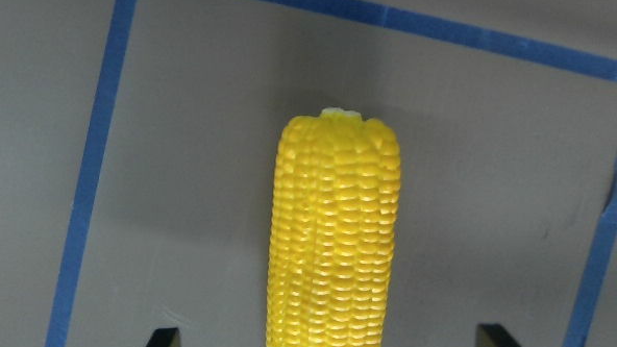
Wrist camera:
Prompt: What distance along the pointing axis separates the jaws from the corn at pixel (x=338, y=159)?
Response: 2.2 centimeters.

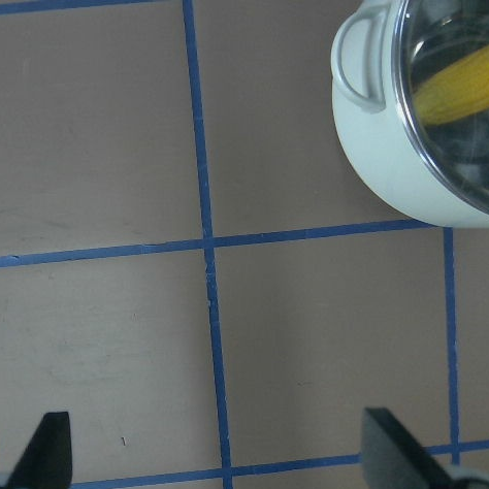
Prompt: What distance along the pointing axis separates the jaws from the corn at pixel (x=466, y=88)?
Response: 23.1 centimeters.

